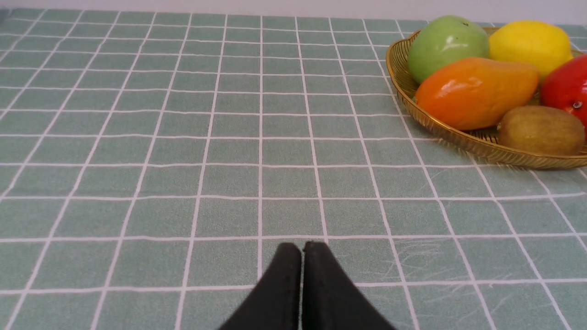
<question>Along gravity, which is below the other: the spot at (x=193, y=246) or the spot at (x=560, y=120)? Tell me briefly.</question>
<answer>The spot at (x=193, y=246) is lower.</answer>
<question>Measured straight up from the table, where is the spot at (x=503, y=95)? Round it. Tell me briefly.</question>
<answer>Its height is 5 cm.</answer>
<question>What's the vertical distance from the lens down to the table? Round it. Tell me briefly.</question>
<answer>It's 23 cm up.</answer>
